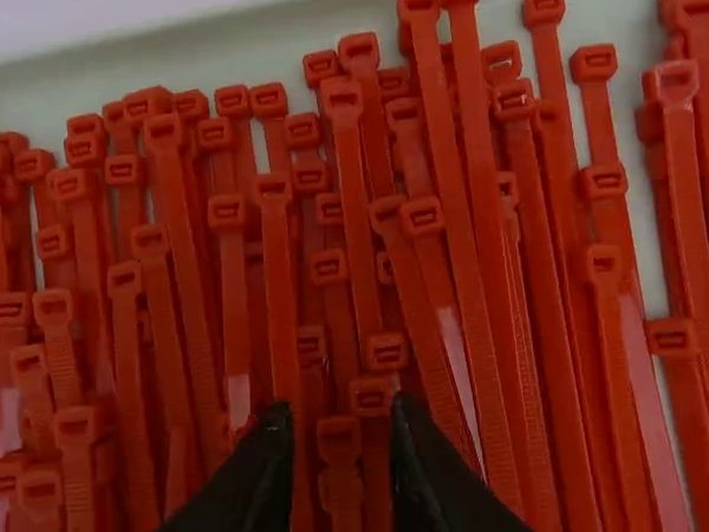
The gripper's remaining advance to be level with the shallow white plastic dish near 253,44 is 66 millimetres.
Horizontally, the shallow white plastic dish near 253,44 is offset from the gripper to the left.
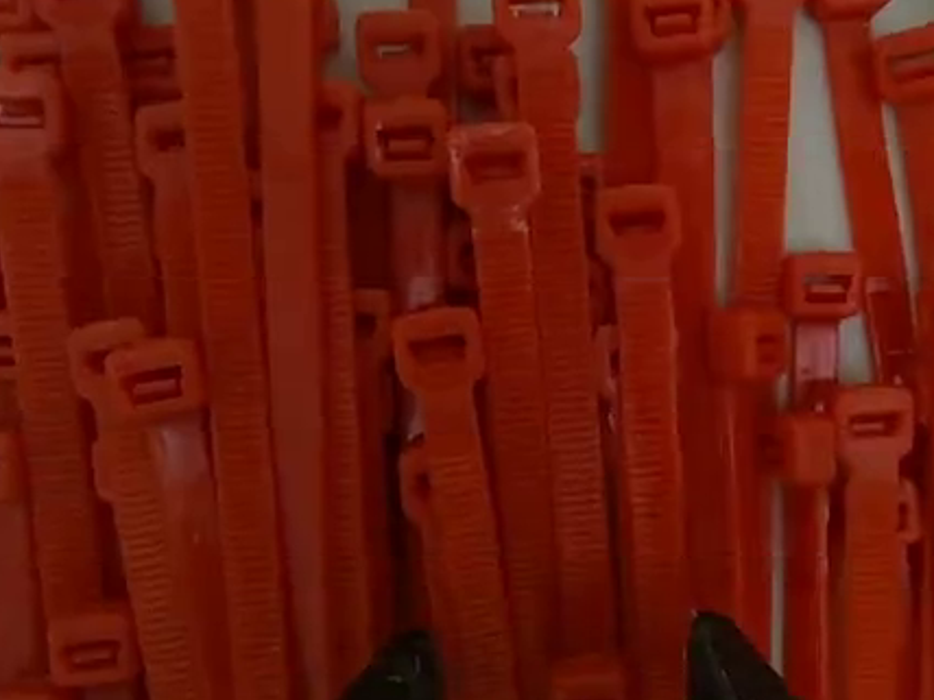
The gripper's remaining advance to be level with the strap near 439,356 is 14 millimetres.
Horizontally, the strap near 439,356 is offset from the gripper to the left.
